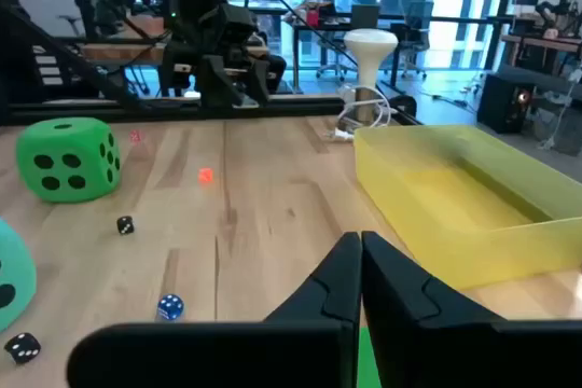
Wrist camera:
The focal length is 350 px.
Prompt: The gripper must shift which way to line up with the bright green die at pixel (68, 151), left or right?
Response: left

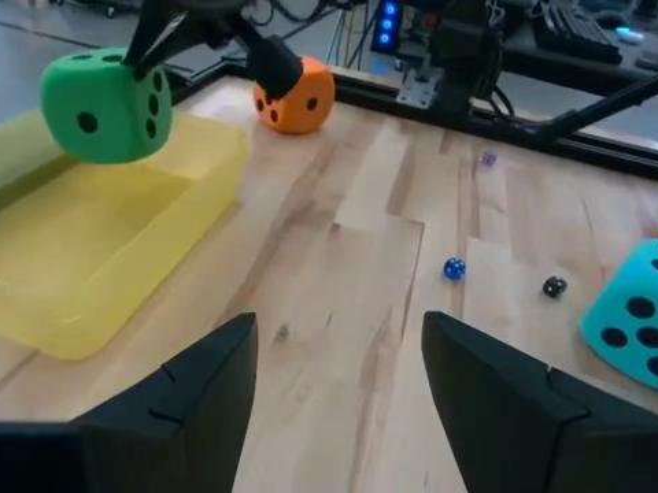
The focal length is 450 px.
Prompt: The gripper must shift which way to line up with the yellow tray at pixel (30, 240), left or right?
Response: left

